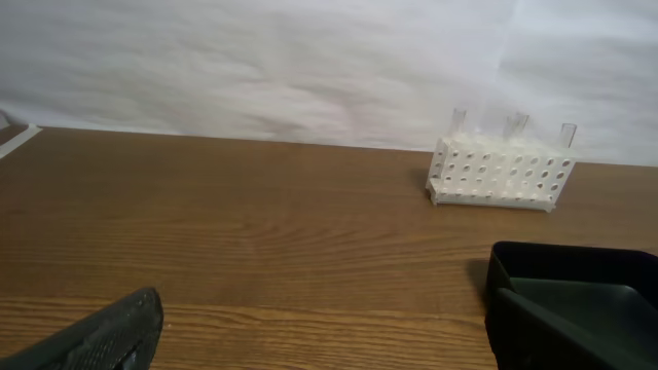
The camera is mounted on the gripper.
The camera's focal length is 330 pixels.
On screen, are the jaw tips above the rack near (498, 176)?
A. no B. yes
A.
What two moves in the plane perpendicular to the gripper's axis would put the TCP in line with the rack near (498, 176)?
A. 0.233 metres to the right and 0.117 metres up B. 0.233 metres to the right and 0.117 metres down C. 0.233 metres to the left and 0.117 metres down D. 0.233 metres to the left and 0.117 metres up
B.
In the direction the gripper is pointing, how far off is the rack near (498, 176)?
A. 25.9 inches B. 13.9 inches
B.
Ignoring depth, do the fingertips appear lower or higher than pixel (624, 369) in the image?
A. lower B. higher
B.
